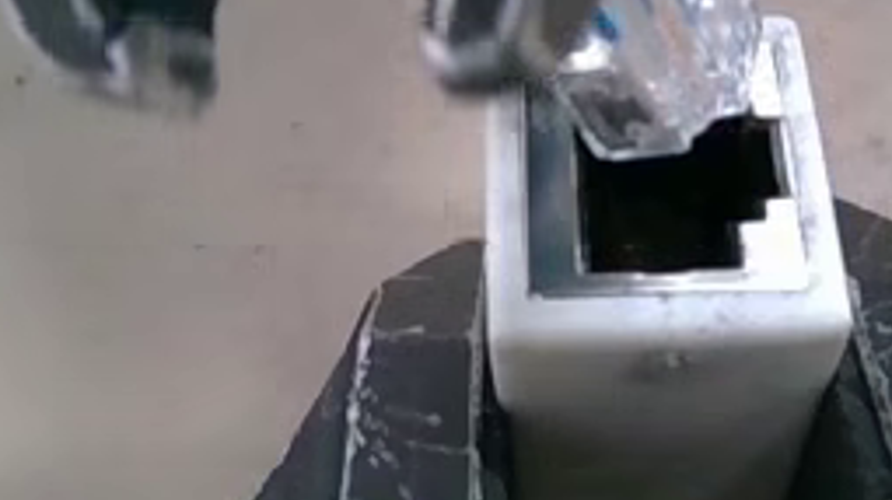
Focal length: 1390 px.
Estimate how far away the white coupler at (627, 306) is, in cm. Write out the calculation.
Physical size ~ 1.8 cm
Opposite edges: (488, 322), (849, 281)
Apparent size = sqrt((849 - 488)**2 + (322 - 281)**2) = 363 px
Distance = focal length * physical size / apparent size = 1390 * 1.8 / 363 = 6.9 cm
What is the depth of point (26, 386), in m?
0.103
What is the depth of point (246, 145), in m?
0.114
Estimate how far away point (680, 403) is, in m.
0.071
